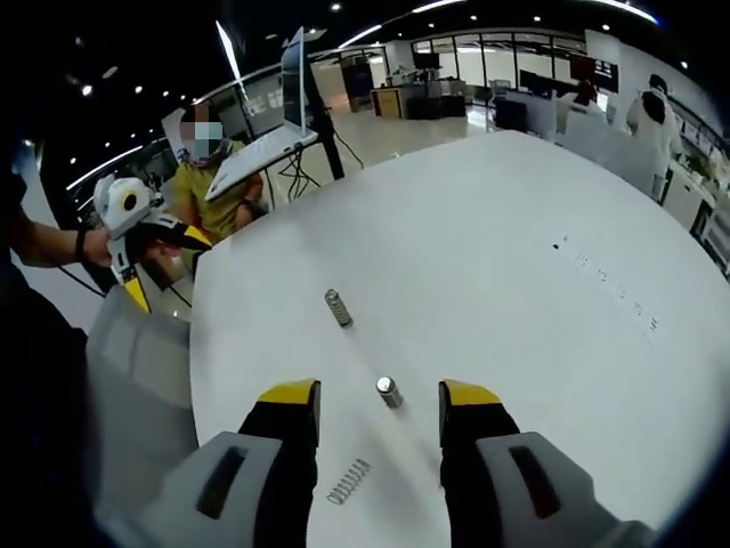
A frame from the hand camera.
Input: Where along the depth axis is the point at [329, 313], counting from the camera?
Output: 11.9 inches
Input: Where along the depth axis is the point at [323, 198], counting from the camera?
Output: 20.8 inches
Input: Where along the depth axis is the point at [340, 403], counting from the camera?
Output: 8.7 inches
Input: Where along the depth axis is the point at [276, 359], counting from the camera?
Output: 10.5 inches
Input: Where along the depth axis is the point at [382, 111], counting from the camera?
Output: 170.0 inches
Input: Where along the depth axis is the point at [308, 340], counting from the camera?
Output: 11.0 inches
